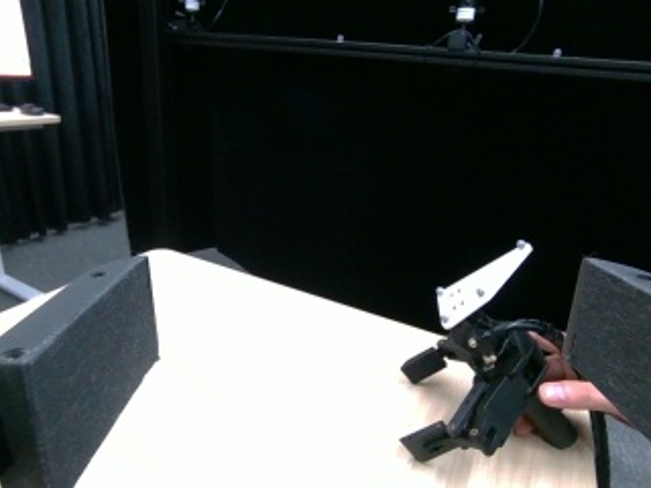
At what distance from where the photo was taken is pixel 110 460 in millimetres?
331

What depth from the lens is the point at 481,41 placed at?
1108 mm

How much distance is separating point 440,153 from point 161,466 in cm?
107.3

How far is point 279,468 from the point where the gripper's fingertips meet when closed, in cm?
28.2

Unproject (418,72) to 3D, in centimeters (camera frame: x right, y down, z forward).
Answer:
(24.9, -46.4, 119.0)

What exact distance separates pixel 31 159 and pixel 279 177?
1.489m

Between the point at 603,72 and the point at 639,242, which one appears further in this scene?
the point at 639,242

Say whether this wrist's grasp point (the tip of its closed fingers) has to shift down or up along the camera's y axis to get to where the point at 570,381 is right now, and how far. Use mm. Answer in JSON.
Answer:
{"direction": "down", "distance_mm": 92}

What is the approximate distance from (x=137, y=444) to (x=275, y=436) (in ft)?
0.358

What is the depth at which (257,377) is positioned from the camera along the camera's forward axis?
0.431 meters

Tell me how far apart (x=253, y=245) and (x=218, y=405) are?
4.479 ft

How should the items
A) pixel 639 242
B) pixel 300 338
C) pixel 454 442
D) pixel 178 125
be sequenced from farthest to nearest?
1. pixel 178 125
2. pixel 639 242
3. pixel 300 338
4. pixel 454 442

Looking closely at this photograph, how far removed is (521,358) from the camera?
33.1 cm

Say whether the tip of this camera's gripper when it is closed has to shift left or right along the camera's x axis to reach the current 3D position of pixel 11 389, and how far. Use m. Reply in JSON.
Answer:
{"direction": "left", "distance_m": 0.050}

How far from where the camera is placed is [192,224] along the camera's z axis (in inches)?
70.74

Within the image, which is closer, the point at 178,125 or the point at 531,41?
the point at 531,41

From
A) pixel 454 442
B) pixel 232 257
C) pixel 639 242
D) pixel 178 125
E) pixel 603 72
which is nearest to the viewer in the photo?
pixel 454 442

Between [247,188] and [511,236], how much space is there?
95.2cm

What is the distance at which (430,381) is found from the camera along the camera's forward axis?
0.449 m

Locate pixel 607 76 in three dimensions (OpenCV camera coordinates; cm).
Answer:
(60.4, -36.0, 94.5)

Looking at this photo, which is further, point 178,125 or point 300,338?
point 178,125

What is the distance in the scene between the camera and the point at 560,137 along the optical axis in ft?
3.450

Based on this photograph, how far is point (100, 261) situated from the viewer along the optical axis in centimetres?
217.9

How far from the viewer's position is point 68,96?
225.2 cm

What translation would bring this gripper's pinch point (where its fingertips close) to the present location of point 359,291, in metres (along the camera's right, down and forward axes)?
(0.104, 0.153, 1.374)

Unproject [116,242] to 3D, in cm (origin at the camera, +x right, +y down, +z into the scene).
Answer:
(-114.1, -0.6, 239.7)

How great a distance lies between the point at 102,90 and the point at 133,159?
1.112 meters
